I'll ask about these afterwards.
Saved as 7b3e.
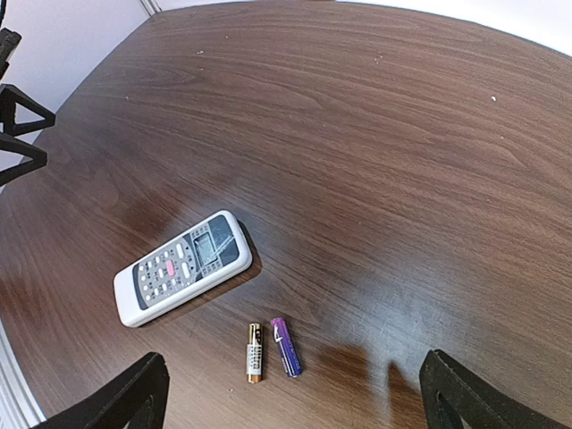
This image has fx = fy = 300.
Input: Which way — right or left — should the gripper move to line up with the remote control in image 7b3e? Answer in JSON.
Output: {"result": "left"}
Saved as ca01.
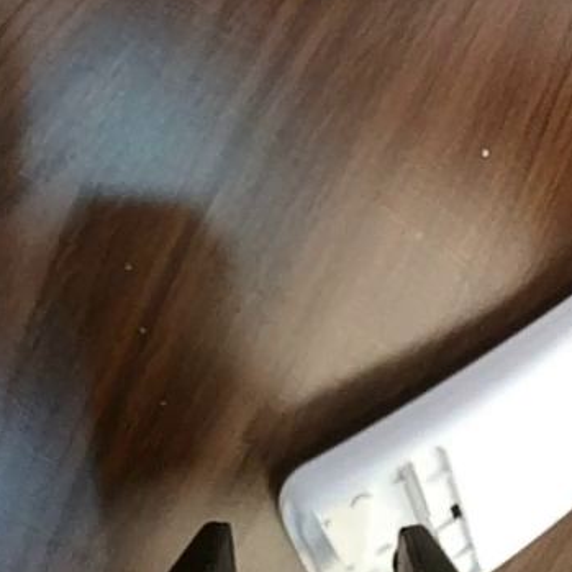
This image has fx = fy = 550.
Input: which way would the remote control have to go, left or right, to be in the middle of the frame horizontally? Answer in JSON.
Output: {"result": "left"}
